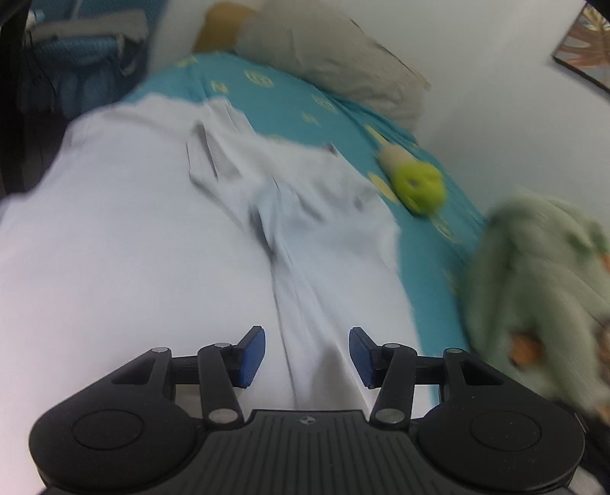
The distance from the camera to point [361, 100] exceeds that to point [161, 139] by 55.4 cm.
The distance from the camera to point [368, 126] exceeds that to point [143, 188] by 55.6 cm.
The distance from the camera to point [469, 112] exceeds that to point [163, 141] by 76.9 cm.
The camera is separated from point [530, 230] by 28.5 cm.
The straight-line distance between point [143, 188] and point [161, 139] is 8.0 cm.
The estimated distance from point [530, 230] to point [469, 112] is 109.5 cm.
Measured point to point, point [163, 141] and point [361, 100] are 76.2 cm apart.
